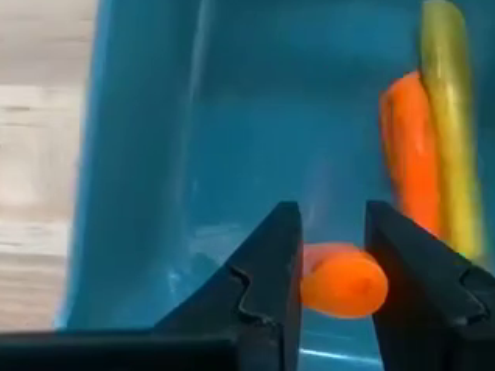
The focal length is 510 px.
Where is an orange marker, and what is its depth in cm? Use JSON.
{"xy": [343, 281], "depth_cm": 8.5}
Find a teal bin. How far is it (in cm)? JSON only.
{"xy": [170, 88], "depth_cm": 15.5}
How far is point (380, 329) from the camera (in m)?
0.089
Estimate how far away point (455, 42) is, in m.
0.159
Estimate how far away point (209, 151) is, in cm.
16.8
